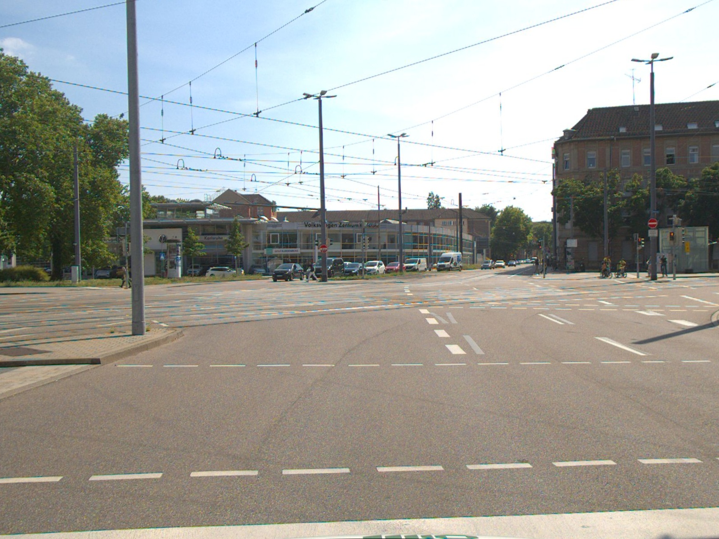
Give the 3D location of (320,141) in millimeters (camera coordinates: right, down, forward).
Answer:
(-2985, -9404, 55792)

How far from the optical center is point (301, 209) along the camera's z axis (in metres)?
56.3

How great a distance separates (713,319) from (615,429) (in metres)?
14.8

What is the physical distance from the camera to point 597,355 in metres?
12.4

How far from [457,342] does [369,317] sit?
18.5ft

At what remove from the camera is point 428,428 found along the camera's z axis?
6818 mm

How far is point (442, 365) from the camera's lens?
11386 millimetres

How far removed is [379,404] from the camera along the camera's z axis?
26.5ft

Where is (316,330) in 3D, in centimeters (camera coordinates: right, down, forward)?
(-99, 135, 1680)

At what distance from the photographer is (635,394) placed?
28.3 ft

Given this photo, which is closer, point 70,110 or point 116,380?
point 116,380

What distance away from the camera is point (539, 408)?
779 cm

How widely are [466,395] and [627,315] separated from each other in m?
14.0

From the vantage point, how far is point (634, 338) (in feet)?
50.0

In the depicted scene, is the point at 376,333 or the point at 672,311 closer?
the point at 376,333

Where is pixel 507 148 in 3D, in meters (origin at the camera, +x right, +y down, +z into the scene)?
(5.96, -4.64, 29.10)

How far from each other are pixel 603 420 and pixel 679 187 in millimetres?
79162

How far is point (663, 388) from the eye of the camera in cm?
912

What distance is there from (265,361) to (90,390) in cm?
326

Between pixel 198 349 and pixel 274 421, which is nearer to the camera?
pixel 274 421

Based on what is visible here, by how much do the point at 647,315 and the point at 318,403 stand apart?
1543 centimetres

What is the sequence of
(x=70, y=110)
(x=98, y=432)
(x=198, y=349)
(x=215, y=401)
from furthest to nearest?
1. (x=70, y=110)
2. (x=198, y=349)
3. (x=215, y=401)
4. (x=98, y=432)

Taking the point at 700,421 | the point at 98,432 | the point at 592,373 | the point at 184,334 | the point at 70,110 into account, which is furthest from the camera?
the point at 70,110
